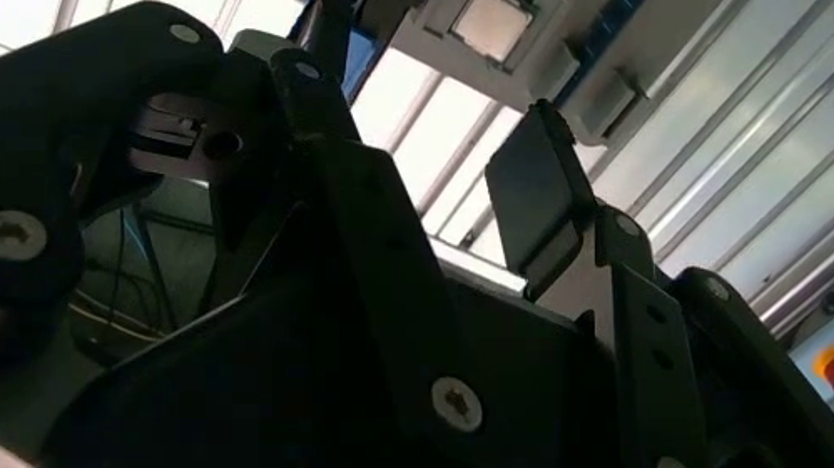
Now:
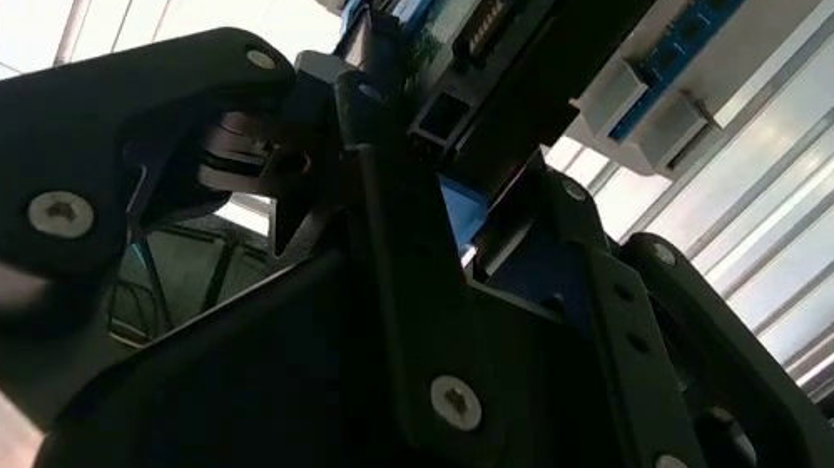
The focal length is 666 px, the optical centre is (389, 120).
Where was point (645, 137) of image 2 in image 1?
[585, 111]
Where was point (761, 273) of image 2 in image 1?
[696, 235]
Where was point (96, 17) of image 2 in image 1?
[85, 4]
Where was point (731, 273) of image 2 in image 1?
[669, 235]
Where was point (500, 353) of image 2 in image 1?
on the gripper
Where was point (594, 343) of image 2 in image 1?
on the gripper
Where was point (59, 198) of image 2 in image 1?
on the gripper
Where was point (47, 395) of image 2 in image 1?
on the gripper
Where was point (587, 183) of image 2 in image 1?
hidden
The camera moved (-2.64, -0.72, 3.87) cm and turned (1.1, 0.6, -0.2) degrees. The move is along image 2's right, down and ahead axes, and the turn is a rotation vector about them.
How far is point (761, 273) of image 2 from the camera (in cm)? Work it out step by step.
Match in image 1: (696, 235)
Lens distortion: small
Without the rotation = (696, 235) rotated by (-1.1, -0.6, 0.2) degrees = (688, 249)
Parallax in x = 688 − 761 = -73 px
Pixels from centre = 688 − 389 = 299 px
Depth = (focal length × move right − pixels from centre × move ahead) / parallax = (666 × (-2.64) − 299 × 3.87) / (-73) = (-1758.24 − 1157.13) / (-73) = -2915.37 / (-73) = 39.9 cm
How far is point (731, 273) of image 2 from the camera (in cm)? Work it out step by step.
Match in image 1: (669, 235)
Lens distortion: small
Without the rotation = (669, 235) rotated by (-1.1, -0.6, 0.2) degrees = (661, 249)
Parallax in x = 661 − 731 = -70 px
Pixels from centre = 661 − 389 = 272 px
Depth = (focal length × move right − pixels from centre × move ahead) / parallax = (666 × (-2.64) − 272 × 3.87) / (-70) = (-1758.24 − 1052.64) / (-70) = -2810.88 / (-70) = 40.2 cm
